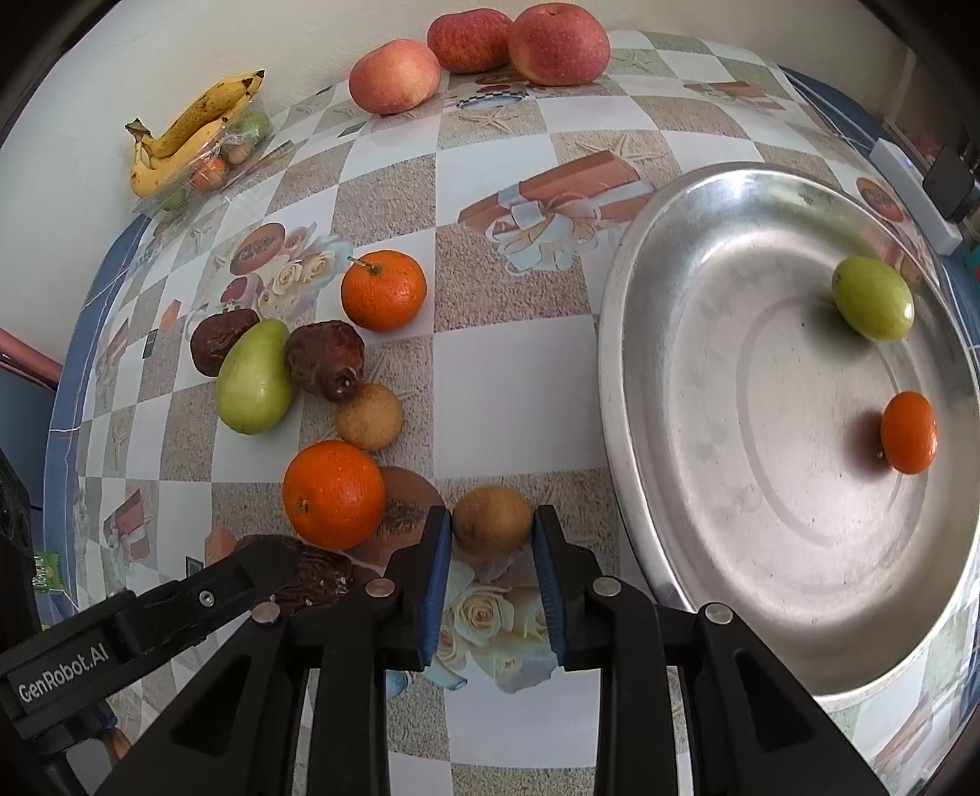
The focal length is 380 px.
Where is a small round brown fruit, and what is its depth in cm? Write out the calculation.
Pixel: (369, 421)
Edge pixels: (345, 440), (398, 398)
Span in the image = √((398 − 345)² + (440 − 398)²) = 68 px
Physical span ≈ 2.5 cm
Depth = focal length × physical span ÷ span in the image = 380 × 2.5 ÷ 68 = 14.0 cm
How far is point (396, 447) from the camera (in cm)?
14.5
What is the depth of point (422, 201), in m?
0.173
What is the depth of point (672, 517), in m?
0.107
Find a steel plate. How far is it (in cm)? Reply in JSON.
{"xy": [743, 399], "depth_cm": 12.1}
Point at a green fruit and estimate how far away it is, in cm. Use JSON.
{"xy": [253, 388], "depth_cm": 13.2}
